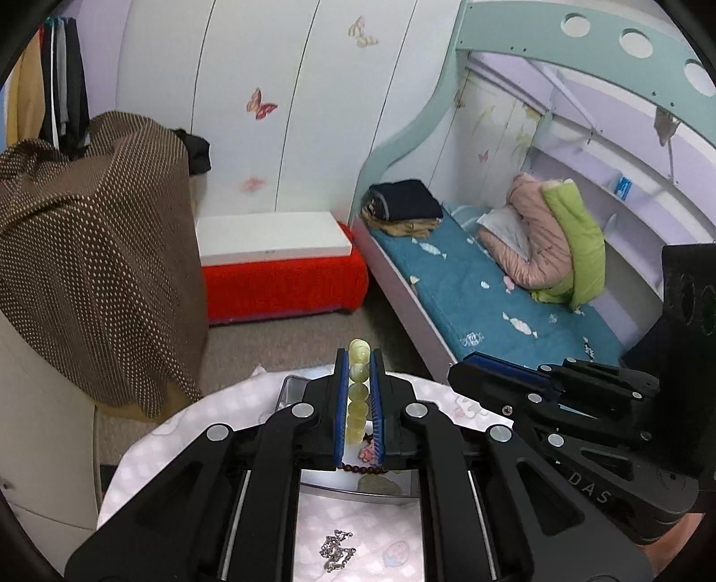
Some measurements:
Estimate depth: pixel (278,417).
about 3.0 in
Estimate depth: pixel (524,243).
about 43.9 in
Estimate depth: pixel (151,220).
about 17.8 in
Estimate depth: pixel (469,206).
about 59.1 in
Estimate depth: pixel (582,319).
about 41.7 in
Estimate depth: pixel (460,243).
about 50.0 in
